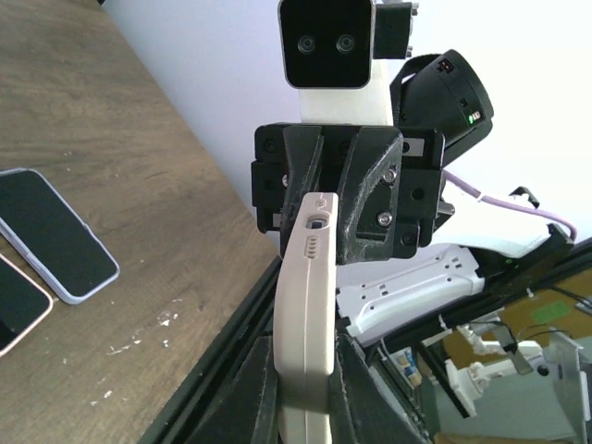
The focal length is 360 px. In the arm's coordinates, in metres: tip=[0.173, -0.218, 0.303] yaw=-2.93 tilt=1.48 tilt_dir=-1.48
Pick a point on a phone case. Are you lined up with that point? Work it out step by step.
Phone case: at (11, 236)
Going straight down, the gripper lands: below the image
Gap right in the image ≈ -0.081 m
Gap up in the image ≈ 0.216 m
Image right, in the arm's axes = (cos(yaw), sin(yaw)) = (cos(-2.93), sin(-2.93)) = (-0.978, -0.210)
Image up, in the arm's axes = (-sin(yaw), cos(yaw)) = (0.210, -0.978)
Move = gap right * image right + gap up * image up = -0.081 * (-0.978, -0.210) + 0.216 * (0.210, -0.978) = (0.125, -0.194) m
Goal = tip + move = (0.173, -0.218) + (0.125, -0.194) = (0.298, -0.412) m
Distance to move = sqrt(0.125^2 + (-0.194)^2) = 0.231 m
Lined up (within 0.02 m)? 0.231 >= 0.02, so no
